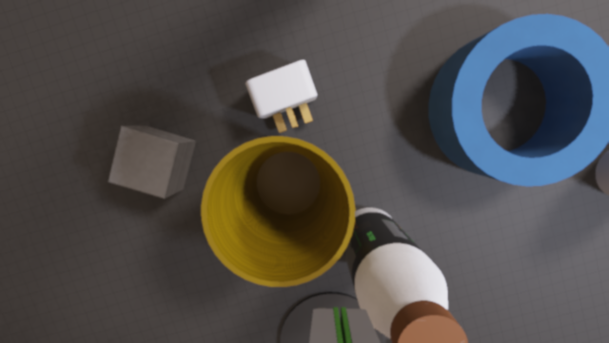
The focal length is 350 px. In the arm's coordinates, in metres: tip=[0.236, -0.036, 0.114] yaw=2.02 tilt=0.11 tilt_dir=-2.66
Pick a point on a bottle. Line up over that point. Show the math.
Bottle: at (398, 283)
Going straight down, the gripper lands at: (318, 193)
Error right in the image ≈ 0.036 m
Error up in the image ≈ -0.023 m
Image right, in the arm's axes = (cos(yaw), sin(yaw)) = (cos(2.02), sin(2.02)) = (-0.434, 0.901)
Image up, in the arm's axes = (-sin(yaw), cos(yaw)) = (-0.901, -0.434)
Move = error right × image right + error up × image up = 0.036 × (-0.434, 0.901) + (-0.023) × (-0.901, -0.434) = (0.005, 0.042) m
Goal = tip + move = (0.236, -0.036) + (0.005, 0.042) = (0.241, 0.006) m
Length of the move = √(0.005² + 0.042²) = 0.042 m
Already lined up (within 0.02 m)? 0.042 ≥ 0.02, so no
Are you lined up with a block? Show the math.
Block: at (151, 160)
Going straight down, the gripper lands at: (318, 193)
Error right in the image ≈ -0.122 m
Error up in the image ≈ 0.031 m
Image right, in the arm's axes = (cos(yaw), sin(yaw)) = (cos(2.02), sin(2.02)) = (-0.434, 0.901)
Image up, in the arm's axes = (-sin(yaw), cos(yaw)) = (-0.901, -0.434)
Move = error right × image right + error up × image up = -0.122 × (-0.434, 0.901) + 0.031 × (-0.901, -0.434) = (0.025, -0.123) m
Goal = tip + move = (0.236, -0.036) + (0.025, -0.123) = (0.261, -0.159) m
Length of the move = √(0.025² + (-0.123)²) = 0.126 m
Lined up (within 0.02 m)? 0.126 ≥ 0.02, so no
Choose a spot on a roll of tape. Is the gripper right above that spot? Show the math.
Roll of tape: at (563, 81)
Going straight down, the gripper lands at: (318, 193)
Error right in the image ≈ 0.181 m
Error up in the image ≈ 0.088 m
Image right, in the arm's axes = (cos(yaw), sin(yaw)) = (cos(2.02), sin(2.02)) = (-0.434, 0.901)
Image up, in the arm's axes = (-sin(yaw), cos(yaw)) = (-0.901, -0.434)
Move = error right × image right + error up × image up = 0.181 × (-0.434, 0.901) + 0.088 × (-0.901, -0.434) = (-0.158, 0.125) m
Goal = tip + move = (0.236, -0.036) + (-0.158, 0.125) = (0.078, 0.089) m
Length of the move = √((-0.158)² + 0.125²) = 0.201 m
Lined up (within 0.02 m)? 0.201 ≥ 0.02, so no
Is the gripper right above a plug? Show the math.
Plug: at (283, 93)
Going straight down, the gripper lands at: (318, 193)
Error right in the image ≈ -0.027 m
Error up in the image ≈ 0.078 m
Image right, in the arm's axes = (cos(yaw), sin(yaw)) = (cos(2.02), sin(2.02)) = (-0.434, 0.901)
Image up, in the arm's axes = (-sin(yaw), cos(yaw)) = (-0.901, -0.434)
Move = error right × image right + error up × image up = -0.027 × (-0.434, 0.901) + 0.078 × (-0.901, -0.434) = (-0.059, -0.058) m
Goal = tip + move = (0.236, -0.036) + (-0.059, -0.058) = (0.177, -0.094) m
Length of the move = √((-0.059)² + (-0.058)²) = 0.083 m
Lined up (within 0.02 m)? 0.083 ≥ 0.02, so no
